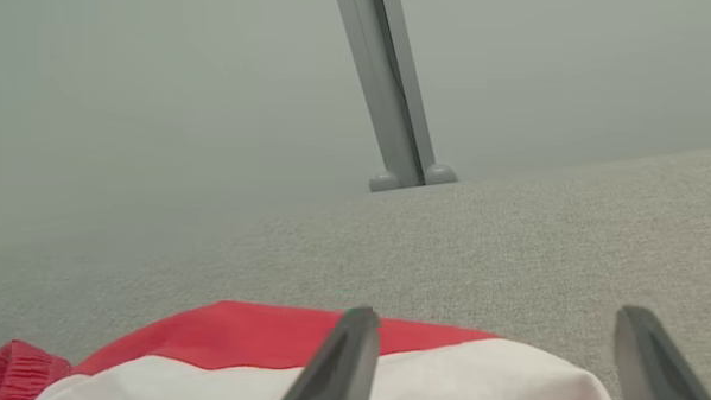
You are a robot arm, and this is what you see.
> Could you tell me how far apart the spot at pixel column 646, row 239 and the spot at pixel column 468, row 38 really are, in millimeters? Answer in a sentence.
From the spot at pixel column 646, row 239 to the spot at pixel column 468, row 38 it is 432 millimeters.
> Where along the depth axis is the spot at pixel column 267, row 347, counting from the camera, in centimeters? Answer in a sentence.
The spot at pixel column 267, row 347 sits 22.6 centimeters from the camera.
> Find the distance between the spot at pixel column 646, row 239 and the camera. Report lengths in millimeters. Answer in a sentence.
The camera is separated from the spot at pixel column 646, row 239 by 280 millimeters.
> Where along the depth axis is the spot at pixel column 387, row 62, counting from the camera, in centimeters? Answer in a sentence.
Measured from the camera, the spot at pixel column 387, row 62 is 71.3 centimeters away.
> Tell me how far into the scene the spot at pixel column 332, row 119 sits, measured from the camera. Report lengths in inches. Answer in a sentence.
From the lens, the spot at pixel column 332, row 119 is about 29.5 inches away.
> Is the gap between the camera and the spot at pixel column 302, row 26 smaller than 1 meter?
yes
